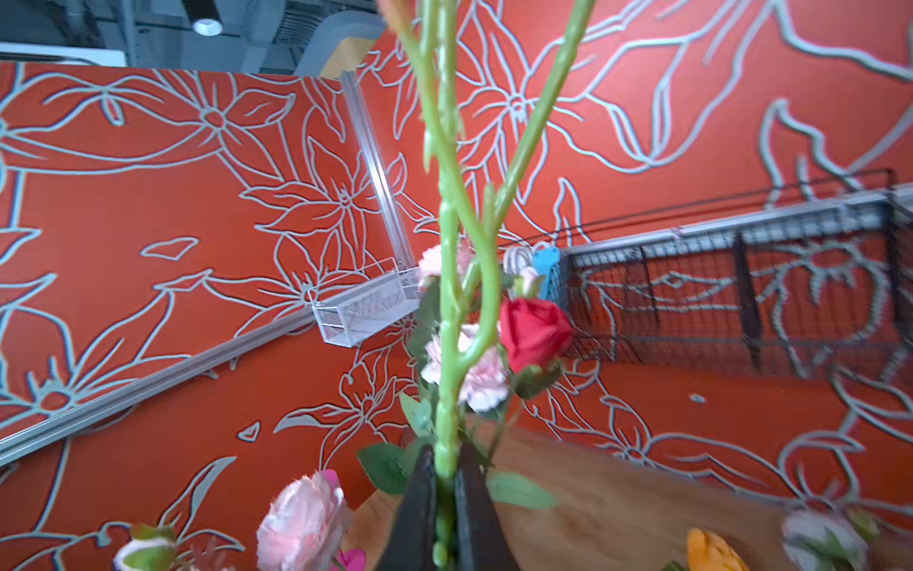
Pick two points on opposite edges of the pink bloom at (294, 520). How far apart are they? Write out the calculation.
Actual span ~ 7.4 cm
Endpoints: (263, 520), (350, 520)
Apparent span = 350 - 263 = 87 px
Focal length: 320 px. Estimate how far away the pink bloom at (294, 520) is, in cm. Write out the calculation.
Distance from the camera = focal length * actual span / apparent span = 320 * 7.4 / 87 = 27.2 cm
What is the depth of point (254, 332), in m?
0.648
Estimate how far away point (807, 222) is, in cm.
35.4
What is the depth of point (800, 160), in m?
0.359
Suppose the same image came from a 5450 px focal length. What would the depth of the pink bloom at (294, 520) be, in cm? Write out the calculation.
Distance from the camera = focal length * actual span / apparent span = 5450 * 7.4 / 87 = 463.6 cm
